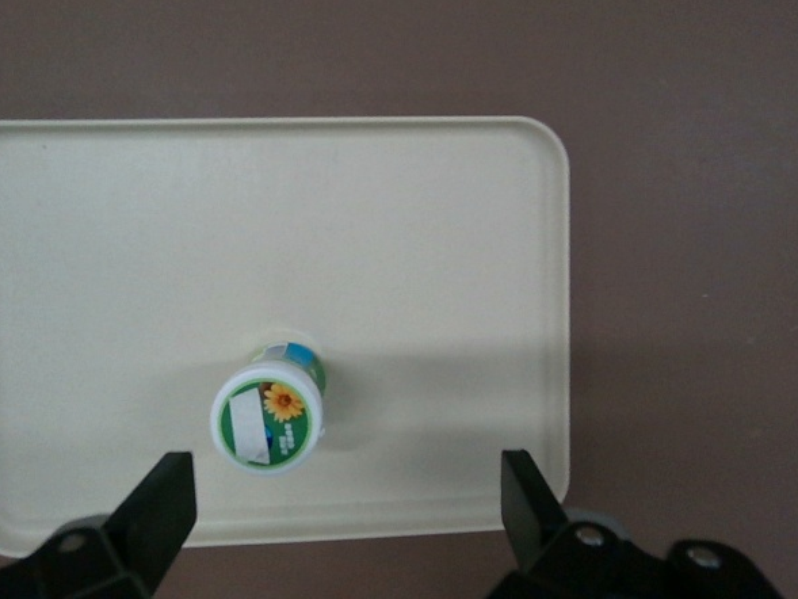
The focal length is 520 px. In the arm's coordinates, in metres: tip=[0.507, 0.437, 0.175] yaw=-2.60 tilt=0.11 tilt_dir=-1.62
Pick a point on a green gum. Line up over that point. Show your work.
Green gum: at (270, 419)
Going straight down, the gripper lands at: (352, 346)
Offset right in the image ≈ -0.041 m
Offset up in the image ≈ -0.021 m
Image right, in the arm's axes = (cos(yaw), sin(yaw)) = (cos(-2.60), sin(-2.60)) = (-0.857, -0.516)
Image up, in the arm's axes = (-sin(yaw), cos(yaw)) = (0.516, -0.857)
Move = offset right × image right + offset up × image up = -0.041 × (-0.857, -0.516) + (-0.021) × (0.516, -0.857) = (0.024, 0.039) m
New position = tip + move = (0.507, 0.437) + (0.024, 0.039) = (0.531, 0.476) m
Distance to move = √(0.024² + 0.039²) = 0.046 m
Lined up already (within 0.02 m)? 0.046 ≥ 0.02, so no
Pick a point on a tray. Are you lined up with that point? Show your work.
Tray: at (106, 220)
Going straight down, the gripper lands at: (352, 346)
Offset right in the image ≈ -0.152 m
Offset up in the image ≈ 0.085 m
Image right, in the arm's axes = (cos(yaw), sin(yaw)) = (cos(-2.60), sin(-2.60)) = (-0.857, -0.516)
Image up, in the arm's axes = (-sin(yaw), cos(yaw)) = (0.516, -0.857)
Move = offset right × image right + offset up × image up = -0.152 × (-0.857, -0.516) + 0.085 × (0.516, -0.857) = (0.174, 0.006) m
New position = tip + move = (0.507, 0.437) + (0.174, 0.006) = (0.681, 0.443) m
Distance to move = √(0.174² + 0.006²) = 0.174 m
Lined up (within 0.02 m)? 0.174 ≥ 0.02, so no
